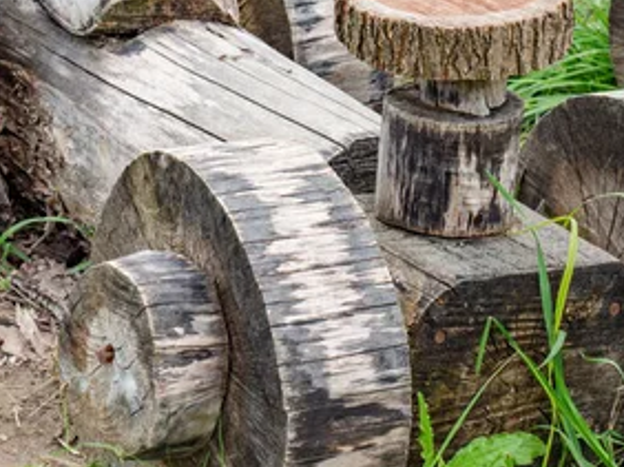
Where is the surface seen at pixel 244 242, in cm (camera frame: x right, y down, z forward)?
(-11, 1, 276)

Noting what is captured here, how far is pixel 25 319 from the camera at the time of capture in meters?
3.94

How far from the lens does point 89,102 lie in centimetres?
394

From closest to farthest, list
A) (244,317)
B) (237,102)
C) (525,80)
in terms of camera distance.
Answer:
(244,317) < (237,102) < (525,80)

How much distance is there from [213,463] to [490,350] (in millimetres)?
540

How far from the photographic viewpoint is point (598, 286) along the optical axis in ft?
9.93

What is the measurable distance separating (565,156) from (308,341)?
37.7 inches

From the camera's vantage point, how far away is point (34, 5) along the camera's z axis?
423cm

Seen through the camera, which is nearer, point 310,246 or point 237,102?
point 310,246

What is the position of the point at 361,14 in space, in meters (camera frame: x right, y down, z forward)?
(0.09, -0.39, 2.91)

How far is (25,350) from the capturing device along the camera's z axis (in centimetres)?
387

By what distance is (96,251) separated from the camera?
3316 millimetres

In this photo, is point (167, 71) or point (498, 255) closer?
point (498, 255)

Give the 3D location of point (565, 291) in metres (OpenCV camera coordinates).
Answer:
(0.45, 0.10, 2.93)

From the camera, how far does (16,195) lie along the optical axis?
4.34 metres

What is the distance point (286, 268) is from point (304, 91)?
101cm

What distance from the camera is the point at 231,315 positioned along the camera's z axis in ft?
9.33

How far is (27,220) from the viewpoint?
404 centimetres

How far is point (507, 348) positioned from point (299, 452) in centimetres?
51

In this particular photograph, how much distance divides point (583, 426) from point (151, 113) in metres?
1.31

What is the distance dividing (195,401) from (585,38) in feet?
8.39

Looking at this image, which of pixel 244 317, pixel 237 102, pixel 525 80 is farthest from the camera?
pixel 525 80
